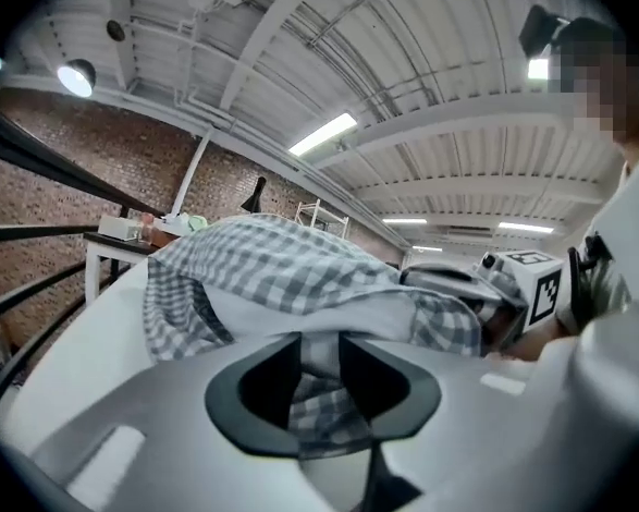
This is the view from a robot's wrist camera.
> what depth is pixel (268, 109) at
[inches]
~78 inches
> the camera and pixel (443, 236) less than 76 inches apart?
nope
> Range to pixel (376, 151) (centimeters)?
~253 centimeters
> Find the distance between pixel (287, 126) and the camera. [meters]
~2.34 meters
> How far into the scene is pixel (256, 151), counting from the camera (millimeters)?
~2628 millimeters
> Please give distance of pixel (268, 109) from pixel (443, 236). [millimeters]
~5603 millimeters
